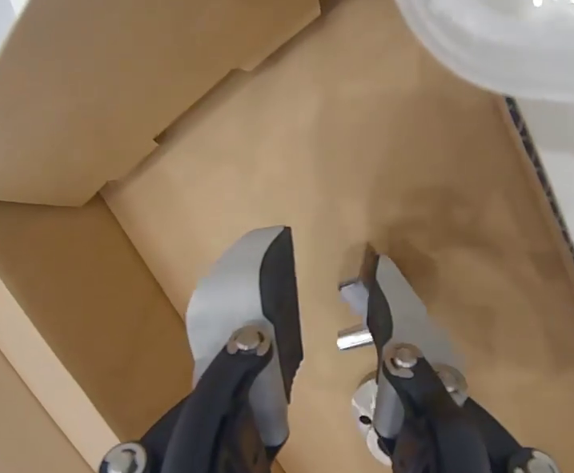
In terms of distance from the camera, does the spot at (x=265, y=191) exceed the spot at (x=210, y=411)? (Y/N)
Y
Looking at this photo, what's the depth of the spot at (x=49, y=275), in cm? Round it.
roughly 20 cm
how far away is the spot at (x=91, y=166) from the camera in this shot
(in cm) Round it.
roughly 19 cm
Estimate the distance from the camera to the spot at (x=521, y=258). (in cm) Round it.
roughly 14 cm
